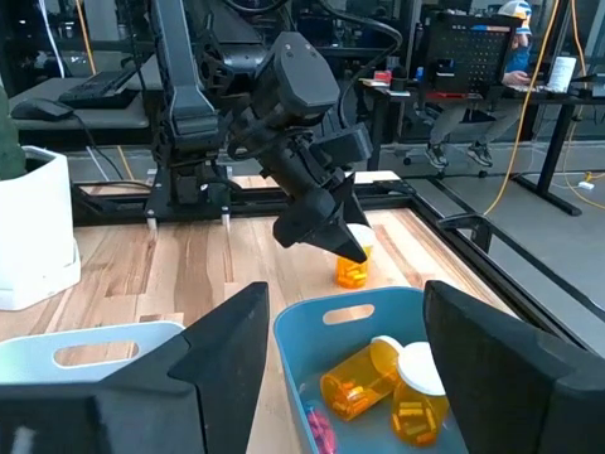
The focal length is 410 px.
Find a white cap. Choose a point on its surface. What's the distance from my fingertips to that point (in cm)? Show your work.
Where the fingertips would meet: pixel (355, 298), depth ≈ 10.9 cm
White cap: pixel (419, 372), depth ≈ 29.0 cm
Forward = object depth − fingertip depth = 29.0 − 10.9 = 18.1 cm
Right of the fingertips ≈ 6.2 cm
Down from the fingertips ≈ 8.4 cm
Total distance = √(forward² + right² + down²) = √(18.1² + 6.2² + 8.4²) = 20.9 cm
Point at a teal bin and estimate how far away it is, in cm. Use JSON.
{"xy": [314, 342], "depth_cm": 34.5}
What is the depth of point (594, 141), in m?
4.544
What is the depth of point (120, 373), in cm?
6.2
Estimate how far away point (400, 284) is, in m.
0.504
